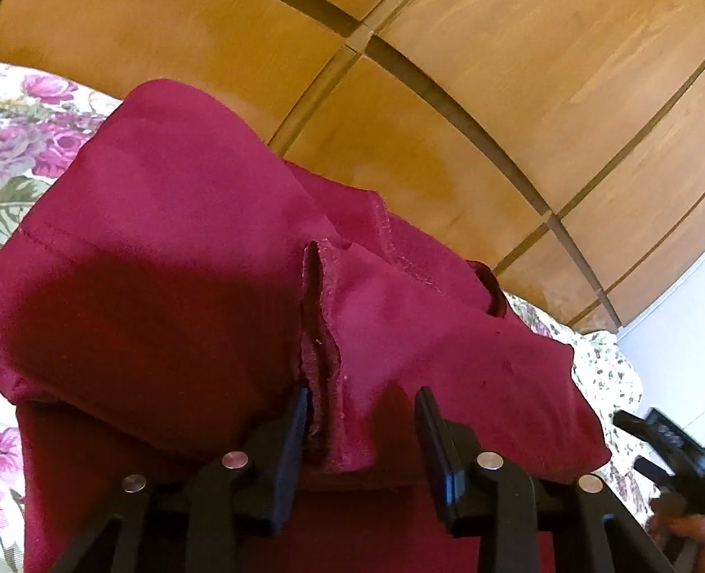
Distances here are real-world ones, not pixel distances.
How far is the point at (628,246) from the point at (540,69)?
497 millimeters
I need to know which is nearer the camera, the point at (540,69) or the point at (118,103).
the point at (118,103)
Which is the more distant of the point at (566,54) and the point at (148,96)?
the point at (566,54)
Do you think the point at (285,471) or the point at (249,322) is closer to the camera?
the point at (285,471)
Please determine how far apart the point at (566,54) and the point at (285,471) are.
454 millimeters
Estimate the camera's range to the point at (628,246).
552 millimeters
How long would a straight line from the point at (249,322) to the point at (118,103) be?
243 millimeters
